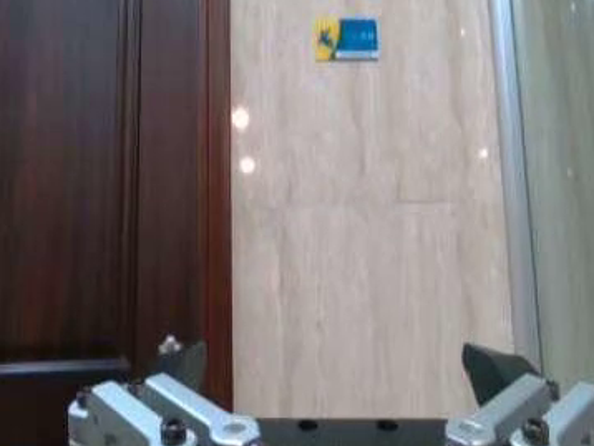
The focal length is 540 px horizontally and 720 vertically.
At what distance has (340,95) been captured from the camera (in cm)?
101.5

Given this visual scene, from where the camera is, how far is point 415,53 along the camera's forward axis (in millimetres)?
1042

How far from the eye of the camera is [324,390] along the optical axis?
0.945 m

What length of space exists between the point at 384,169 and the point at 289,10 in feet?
0.956

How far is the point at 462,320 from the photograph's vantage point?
3.242 ft

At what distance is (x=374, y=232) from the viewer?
0.991 metres

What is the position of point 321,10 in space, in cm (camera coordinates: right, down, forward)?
(4.7, -30.9, 103.0)

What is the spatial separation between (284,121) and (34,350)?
55.3 cm

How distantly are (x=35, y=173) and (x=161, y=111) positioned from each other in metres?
0.252

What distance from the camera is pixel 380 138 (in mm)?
1013

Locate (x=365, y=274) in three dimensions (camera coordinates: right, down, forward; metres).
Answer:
(0.125, 0.067, 0.978)

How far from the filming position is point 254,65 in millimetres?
1007

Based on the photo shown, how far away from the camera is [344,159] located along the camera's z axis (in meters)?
1.001

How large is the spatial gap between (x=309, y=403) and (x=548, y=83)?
0.592 metres

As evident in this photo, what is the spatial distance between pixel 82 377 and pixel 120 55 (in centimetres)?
46.9

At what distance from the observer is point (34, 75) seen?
1060 millimetres

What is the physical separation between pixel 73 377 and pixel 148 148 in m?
0.343

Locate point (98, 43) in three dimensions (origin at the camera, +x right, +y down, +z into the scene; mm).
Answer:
(-397, -271, 1078)
